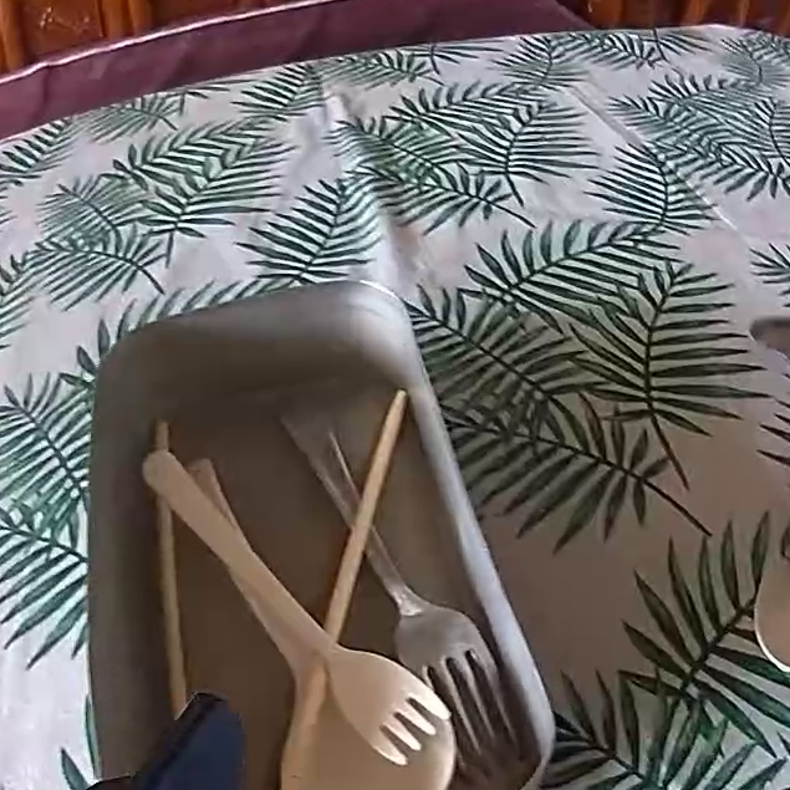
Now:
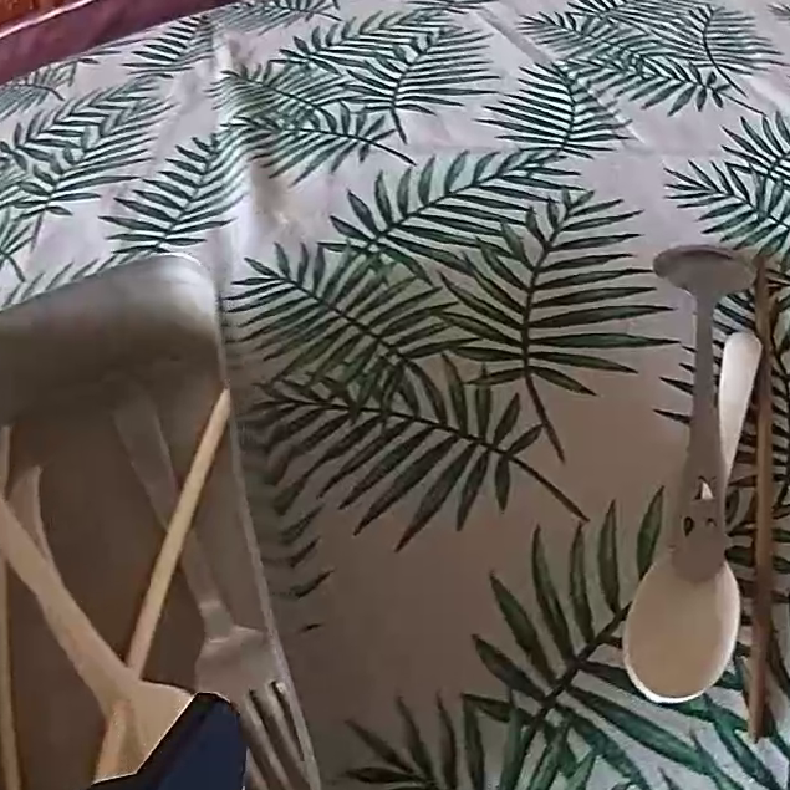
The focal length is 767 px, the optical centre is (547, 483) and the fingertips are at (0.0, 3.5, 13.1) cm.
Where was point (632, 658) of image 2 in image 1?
[766, 640]
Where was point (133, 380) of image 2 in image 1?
[303, 392]
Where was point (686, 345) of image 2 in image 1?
[781, 400]
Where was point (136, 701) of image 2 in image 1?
[333, 667]
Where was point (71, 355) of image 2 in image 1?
[250, 363]
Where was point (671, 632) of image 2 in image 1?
out of view
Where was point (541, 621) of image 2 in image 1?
[679, 613]
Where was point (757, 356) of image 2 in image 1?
out of view
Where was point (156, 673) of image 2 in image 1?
[352, 643]
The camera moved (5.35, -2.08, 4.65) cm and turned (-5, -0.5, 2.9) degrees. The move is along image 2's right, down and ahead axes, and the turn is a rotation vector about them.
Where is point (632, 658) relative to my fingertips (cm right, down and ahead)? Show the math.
Match in image 1: (766, 640)
Lens distortion: small
Without the rotation = (766, 640) rotated by (5, 0.5, -2.9) degrees = (776, 560)
Disparity in x = 776 − 632 = 144 px
Pixels from centre = 776 − 547 = 229 px
Depth = (focal length × move right − pixels from centre × move ahead) ÷ disparity = (767 × 5.35 − 229 × 4.65) ÷ 144 = (4103.45 − 1064.85) ÷ 144 = 3038.6 ÷ 144 = 21.1 cm
Right of the camera = (x − centre x) × depth ÷ focal length = (632 − 547) × 21.1 ÷ 767 = 2.3 cm
Down from the camera = (y − centre y) × depth ÷ focal length = (658 − 483) × 21.1 ÷ 767 = 4.8 cm
From the fingertips = (right, down, depth) − fingertips = (2.3, 4.8, 21.1) − (0.0, 3.5, 13.1) = (2.3, 1.3, 8.0) cm
Between the fingers? no
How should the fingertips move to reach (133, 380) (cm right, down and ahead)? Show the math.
Match in image 1: (303, 392)
Lens distortion: too large to triangulate
Depth by eye ≈ 26.0 cm
Right of the camera ≈ -15.8 cm
Down from the camera ≈ -4.0 cm
From the fingertips = (right, down, depth) − fingertips = (-15.8, -4.0, 26.0) − (0.0, 3.5, 13.1) = (-15.8, -7.5, 12.9) cm
Between the fingers? no
